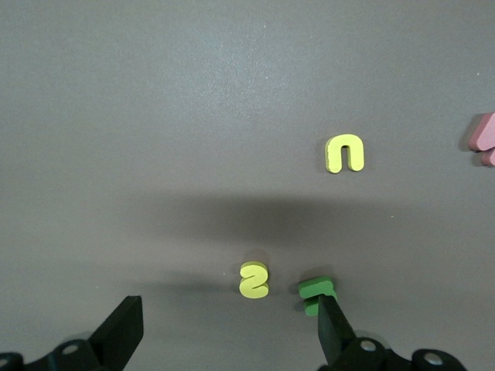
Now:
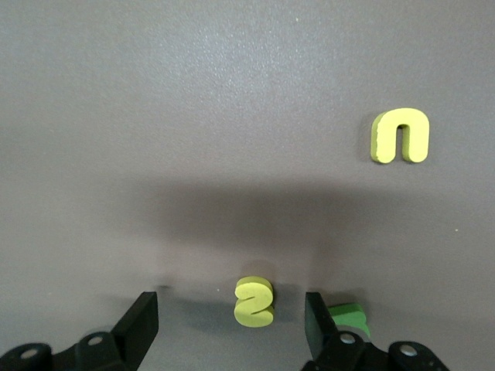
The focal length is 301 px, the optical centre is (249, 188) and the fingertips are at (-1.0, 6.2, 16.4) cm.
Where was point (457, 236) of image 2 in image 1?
[393, 221]
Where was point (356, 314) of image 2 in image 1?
[325, 283]
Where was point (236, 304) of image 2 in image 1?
[241, 282]
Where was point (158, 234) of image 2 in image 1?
[178, 235]
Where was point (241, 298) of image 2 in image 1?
[245, 277]
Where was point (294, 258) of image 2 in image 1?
[280, 246]
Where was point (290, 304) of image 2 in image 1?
[280, 279]
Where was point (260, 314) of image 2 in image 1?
[258, 289]
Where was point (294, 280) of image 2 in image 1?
[282, 262]
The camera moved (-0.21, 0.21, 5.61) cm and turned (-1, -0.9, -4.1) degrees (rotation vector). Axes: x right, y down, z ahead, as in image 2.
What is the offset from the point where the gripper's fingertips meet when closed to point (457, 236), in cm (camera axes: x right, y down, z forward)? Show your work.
Same point in image 1: (393, 221)
Lens distortion: small
Without the rotation = (393, 221) rotated by (1, 0.9, 4.1) degrees = (396, 226)
Disparity in x = 396 - 457 = -61 px
Pixels from centre = 396 - 249 = 147 px
Depth = (focal length * move right - pixels from centre * move ahead) / disparity = (301 * (-0.21) - 147 * 5.61) / (-61) = (-63.21 - 824.67) / (-61) = -887.88 / (-61) = 14.6 cm
Right of the camera = (x - centre x) * depth / focal length = (457 - 249) * 14.6 / 301 = 10.1 cm
Down from the camera = (y - centre y) * depth / focal length = (236 - 188) * 14.6 / 301 = 2.3 cm
Offset = (right, down, depth) - fingertips = (10.1, 2.3, 14.6) - (-1.0, 6.2, 16.4) = (11.1, -3.9, -1.8) cm
Between the fingers? no
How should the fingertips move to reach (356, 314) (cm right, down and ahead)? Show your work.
Same point in image 1: (325, 283)
Lens distortion: small
Without the rotation = (325, 283) rotated by (1, 0.9, 4.1) degrees = (323, 283)
Disparity in x = 323 - 356 = -33 px
Pixels from centre = 323 - 249 = 74 px
Depth = (focal length * move right - pixels from centre * move ahead) / disparity = (301 * (-0.21) - 74 * 5.61) / (-33) = (-63.21 - 415.14) / (-33) = -478.35 / (-33) = 14.5 cm
Right of the camera = (x - centre x) * depth / focal length = (356 - 249) * 14.5 / 301 = 5.2 cm
Down from the camera = (y - centre y) * depth / focal length = (314 - 188) * 14.5 / 301 = 6.1 cm
Offset = (right, down, depth) - fingertips = (5.2, 6.1, 14.5) - (-1.0, 6.2, 16.4) = (6.2, -0.1, -1.9) cm
Between the fingers? no
